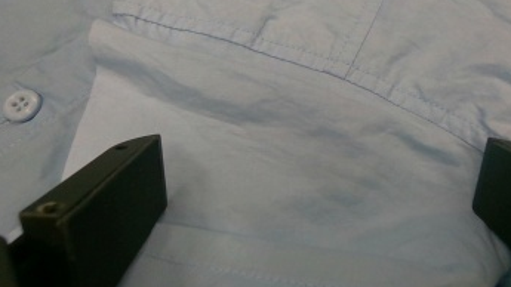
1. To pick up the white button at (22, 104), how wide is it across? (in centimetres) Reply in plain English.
About 1.3 cm across.
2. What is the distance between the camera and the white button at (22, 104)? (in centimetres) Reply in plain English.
Depth: 10.6 cm.
